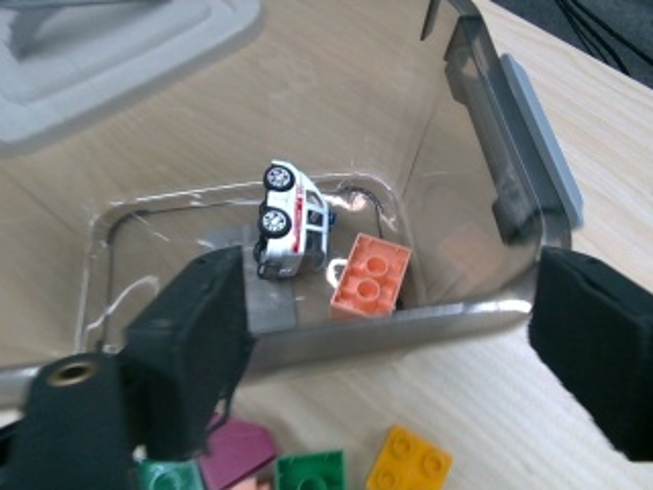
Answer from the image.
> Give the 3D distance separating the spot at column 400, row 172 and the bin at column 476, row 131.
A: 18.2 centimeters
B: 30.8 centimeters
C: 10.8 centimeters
C
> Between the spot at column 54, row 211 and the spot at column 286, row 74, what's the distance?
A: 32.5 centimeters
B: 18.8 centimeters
B
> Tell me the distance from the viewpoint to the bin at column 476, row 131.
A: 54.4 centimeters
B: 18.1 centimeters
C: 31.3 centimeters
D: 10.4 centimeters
B
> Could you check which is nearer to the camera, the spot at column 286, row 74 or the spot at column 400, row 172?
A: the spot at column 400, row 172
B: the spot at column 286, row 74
A
